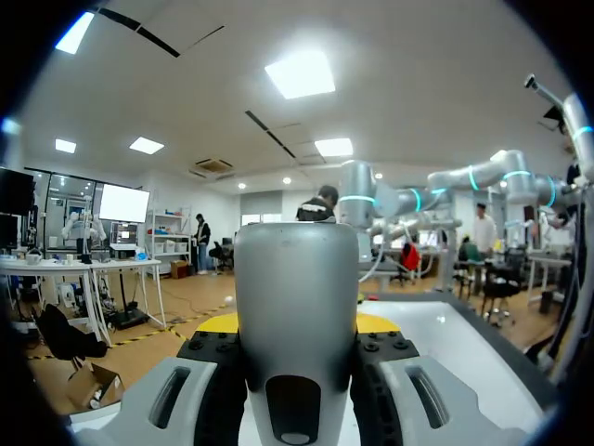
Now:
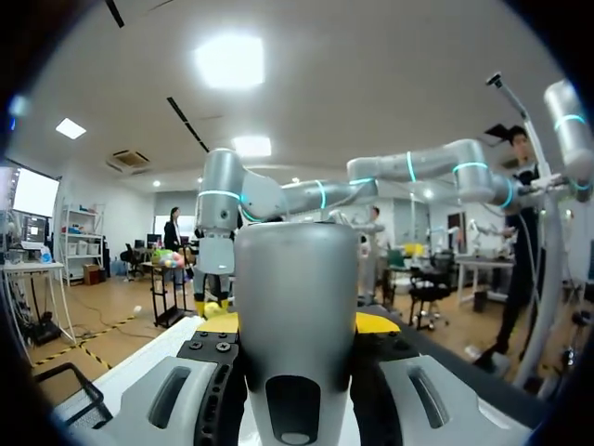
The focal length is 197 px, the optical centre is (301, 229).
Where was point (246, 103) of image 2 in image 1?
[322, 110]
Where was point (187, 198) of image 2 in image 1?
[272, 197]
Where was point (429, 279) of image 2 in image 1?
[502, 275]
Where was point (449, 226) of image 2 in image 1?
[525, 219]
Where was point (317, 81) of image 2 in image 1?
[384, 83]
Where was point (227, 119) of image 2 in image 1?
[306, 125]
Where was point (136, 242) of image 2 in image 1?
[224, 239]
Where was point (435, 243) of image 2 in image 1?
[511, 238]
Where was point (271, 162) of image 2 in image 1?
[353, 160]
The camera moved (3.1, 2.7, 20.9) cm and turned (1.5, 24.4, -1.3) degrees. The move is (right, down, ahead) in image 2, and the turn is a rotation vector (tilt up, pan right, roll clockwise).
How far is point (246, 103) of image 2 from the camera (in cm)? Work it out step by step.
In image 1: (322, 110)
Lens distortion: too large to triangulate
Estimated depth ~ 196.5 cm
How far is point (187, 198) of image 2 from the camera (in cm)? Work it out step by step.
In image 1: (272, 197)
Lens distortion: too large to triangulate
Estimated depth ~ 456.5 cm
